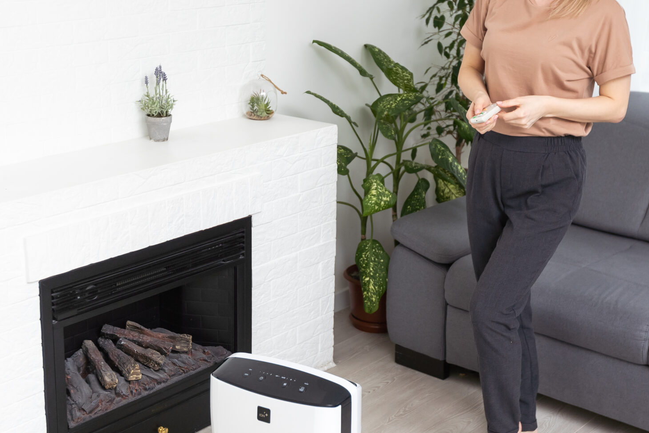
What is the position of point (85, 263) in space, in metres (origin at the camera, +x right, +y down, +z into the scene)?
(-0.58, 0.11, 2.41)

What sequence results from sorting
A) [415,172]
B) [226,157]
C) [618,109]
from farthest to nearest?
[415,172]
[226,157]
[618,109]

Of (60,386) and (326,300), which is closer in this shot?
(60,386)

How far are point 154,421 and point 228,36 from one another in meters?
1.16

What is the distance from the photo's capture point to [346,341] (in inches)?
137

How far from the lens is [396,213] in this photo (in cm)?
368

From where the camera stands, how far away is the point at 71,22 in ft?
8.45

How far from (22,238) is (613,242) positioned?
72.2 inches

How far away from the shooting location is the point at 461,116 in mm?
3565

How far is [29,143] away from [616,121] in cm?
146

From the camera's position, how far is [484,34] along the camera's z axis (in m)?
2.50

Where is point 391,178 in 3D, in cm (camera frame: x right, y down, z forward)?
(26, -15, 385)

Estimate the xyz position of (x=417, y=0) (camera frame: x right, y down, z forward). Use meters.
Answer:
(0.36, -0.83, 3.76)

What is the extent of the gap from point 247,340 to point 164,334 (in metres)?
0.24

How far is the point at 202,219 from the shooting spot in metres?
2.68

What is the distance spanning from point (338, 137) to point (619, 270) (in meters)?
1.16

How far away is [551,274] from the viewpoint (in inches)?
113

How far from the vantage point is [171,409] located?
2750 mm

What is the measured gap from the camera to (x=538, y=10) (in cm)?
231

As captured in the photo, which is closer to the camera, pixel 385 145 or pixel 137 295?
pixel 137 295

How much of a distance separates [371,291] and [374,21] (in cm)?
100

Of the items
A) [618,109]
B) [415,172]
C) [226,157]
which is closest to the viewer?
[618,109]

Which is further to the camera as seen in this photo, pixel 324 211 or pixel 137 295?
pixel 324 211
